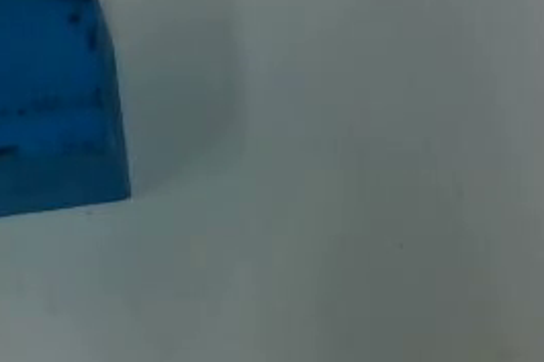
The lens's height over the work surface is 0.35 m.
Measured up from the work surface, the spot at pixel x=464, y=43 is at 0.00 m.
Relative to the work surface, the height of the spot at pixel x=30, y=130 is 0.05 m.
